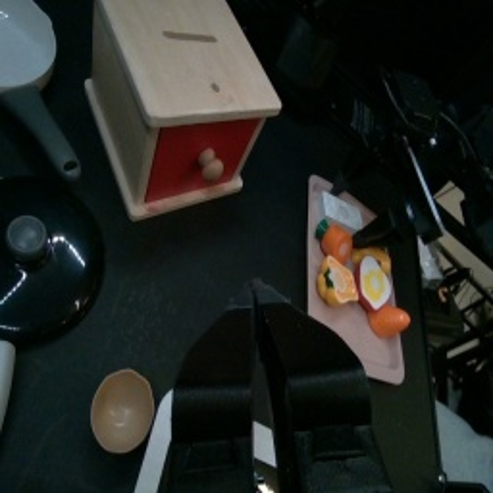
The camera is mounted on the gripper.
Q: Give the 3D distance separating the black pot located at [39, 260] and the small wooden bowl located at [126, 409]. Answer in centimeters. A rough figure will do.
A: 11 centimeters.
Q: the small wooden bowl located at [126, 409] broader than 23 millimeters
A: Yes.
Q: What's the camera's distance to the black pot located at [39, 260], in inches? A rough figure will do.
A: 9 inches.
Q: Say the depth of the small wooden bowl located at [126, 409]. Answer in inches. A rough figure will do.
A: 9 inches.
